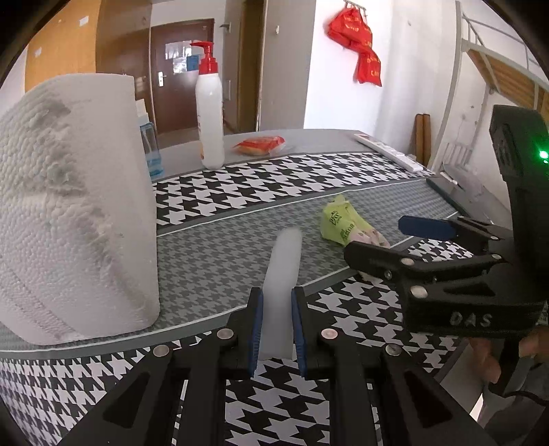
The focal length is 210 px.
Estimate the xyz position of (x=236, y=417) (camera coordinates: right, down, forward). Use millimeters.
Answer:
(-23, 106, 90)

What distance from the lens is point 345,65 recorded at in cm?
99.8

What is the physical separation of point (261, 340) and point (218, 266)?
0.263 ft

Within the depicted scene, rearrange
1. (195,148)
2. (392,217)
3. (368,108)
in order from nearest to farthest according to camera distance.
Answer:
1. (392,217)
2. (195,148)
3. (368,108)

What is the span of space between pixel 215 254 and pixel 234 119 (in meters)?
2.956

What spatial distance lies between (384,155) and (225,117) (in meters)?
3.264

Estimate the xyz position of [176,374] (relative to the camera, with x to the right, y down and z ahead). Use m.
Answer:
(-0.038, 0.052, 0.062)

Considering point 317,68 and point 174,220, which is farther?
point 317,68

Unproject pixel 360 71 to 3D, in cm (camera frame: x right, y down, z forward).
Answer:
(57.9, -114.5, 102.4)

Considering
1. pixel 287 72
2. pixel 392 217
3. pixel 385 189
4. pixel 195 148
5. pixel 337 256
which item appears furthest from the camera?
pixel 287 72

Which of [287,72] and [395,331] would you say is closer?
[395,331]

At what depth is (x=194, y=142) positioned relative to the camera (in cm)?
39.7

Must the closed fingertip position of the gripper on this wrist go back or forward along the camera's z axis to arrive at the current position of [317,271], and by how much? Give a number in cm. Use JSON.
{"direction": "forward", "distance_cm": 4.5}

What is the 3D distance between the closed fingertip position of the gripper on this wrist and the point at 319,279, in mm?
53

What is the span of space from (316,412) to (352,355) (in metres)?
0.070

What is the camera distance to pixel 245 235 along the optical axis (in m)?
0.201

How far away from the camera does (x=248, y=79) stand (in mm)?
2029

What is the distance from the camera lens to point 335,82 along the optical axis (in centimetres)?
108.0

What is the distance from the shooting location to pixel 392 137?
1.616 metres

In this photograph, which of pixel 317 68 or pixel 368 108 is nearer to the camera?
pixel 317 68

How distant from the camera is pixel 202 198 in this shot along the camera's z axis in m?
0.243

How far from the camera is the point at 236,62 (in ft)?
6.314

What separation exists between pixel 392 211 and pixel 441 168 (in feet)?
4.840

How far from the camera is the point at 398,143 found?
67.01 inches

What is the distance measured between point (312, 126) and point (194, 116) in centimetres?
271.3

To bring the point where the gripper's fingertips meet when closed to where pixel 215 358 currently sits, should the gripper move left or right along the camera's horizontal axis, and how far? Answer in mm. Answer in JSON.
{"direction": "left", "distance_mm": 21}

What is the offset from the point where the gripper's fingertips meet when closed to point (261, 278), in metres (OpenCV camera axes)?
(-0.011, -0.003, 0.037)
